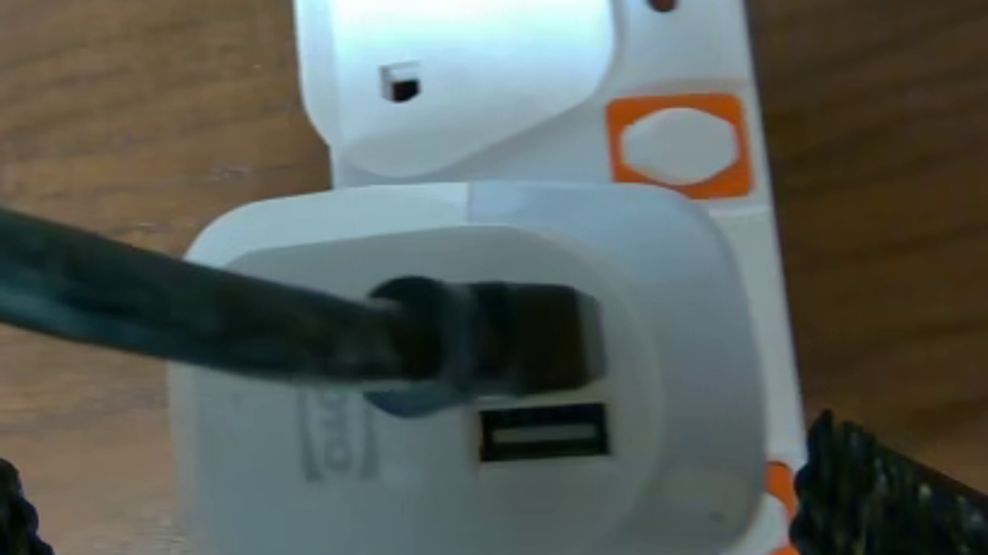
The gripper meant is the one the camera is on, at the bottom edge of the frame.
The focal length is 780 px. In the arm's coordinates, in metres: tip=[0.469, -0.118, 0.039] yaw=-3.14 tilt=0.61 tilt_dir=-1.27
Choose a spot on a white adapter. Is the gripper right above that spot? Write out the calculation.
White adapter: at (366, 512)
Going straight down, the gripper lands at: (392, 532)
Gap right in the image ≈ 0.000 m
Gap up in the image ≈ 0.005 m
Image right, in the arm's axes = (cos(yaw), sin(yaw)) = (cos(-3.14), sin(-3.14)) = (-1.000, -0.002)
Image up, in the arm's axes = (-sin(yaw), cos(yaw)) = (0.002, -1.000)
Move = gap right × image right + gap up × image up = 0.000 × (-1.000, -0.002) + 0.005 × (0.002, -1.000) = (0.000, -0.005) m
Target = tip + move = (0.469, -0.118) + (0.000, -0.005) = (0.469, -0.123) m
Distance to move = √(0.000² + (-0.005)²) = 0.005 m
Lined up (within 0.02 m)? 0.005 < 0.02, so yes
